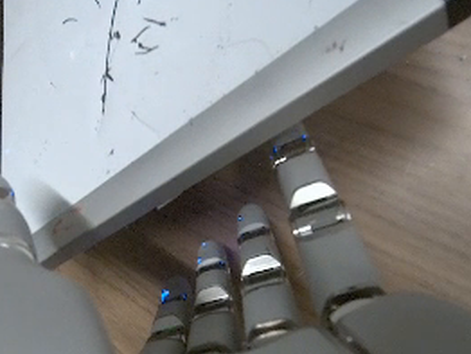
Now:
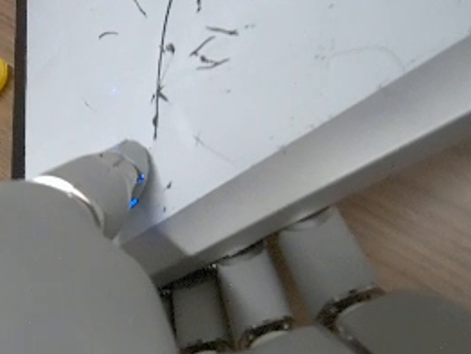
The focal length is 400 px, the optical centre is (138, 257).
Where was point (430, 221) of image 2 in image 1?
[375, 152]
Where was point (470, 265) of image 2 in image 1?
[413, 188]
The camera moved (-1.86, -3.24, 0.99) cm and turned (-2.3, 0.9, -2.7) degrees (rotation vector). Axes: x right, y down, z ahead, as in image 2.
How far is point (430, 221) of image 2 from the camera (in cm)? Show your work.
Same point in image 1: (375, 152)
Lens distortion: small, but non-square pixels can throw off triangulation
Depth by eye ≈ 17.4 cm
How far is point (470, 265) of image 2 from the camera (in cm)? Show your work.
Same point in image 1: (413, 188)
Lens distortion: small, but non-square pixels can throw off triangulation
Depth by eye ≈ 16.8 cm
